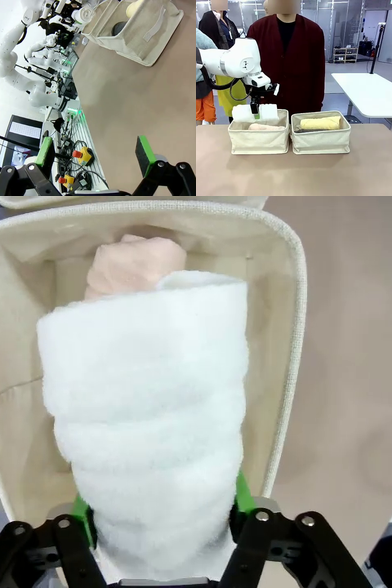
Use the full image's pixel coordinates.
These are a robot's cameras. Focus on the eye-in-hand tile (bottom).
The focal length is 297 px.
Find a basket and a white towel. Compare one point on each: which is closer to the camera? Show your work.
Basket: pixel (283, 359), depth ~ 16.8 cm
White towel: pixel (152, 441), depth ~ 8.8 cm
Depths: 8.8 < 16.8
Closer to the camera: white towel
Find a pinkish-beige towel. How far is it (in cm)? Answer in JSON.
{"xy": [131, 266], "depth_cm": 20.7}
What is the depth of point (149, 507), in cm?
9.6
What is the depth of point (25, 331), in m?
0.238
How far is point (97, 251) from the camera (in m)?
0.213
